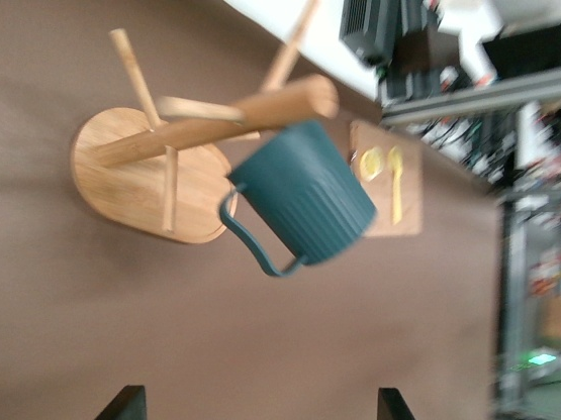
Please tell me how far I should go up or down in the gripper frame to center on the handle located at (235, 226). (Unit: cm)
6.6 cm up
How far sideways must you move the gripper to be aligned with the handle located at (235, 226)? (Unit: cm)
2.8 cm left
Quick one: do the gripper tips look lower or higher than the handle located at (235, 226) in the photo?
lower
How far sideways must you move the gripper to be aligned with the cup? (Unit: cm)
1.7 cm right
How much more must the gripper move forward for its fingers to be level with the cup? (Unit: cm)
8.9 cm
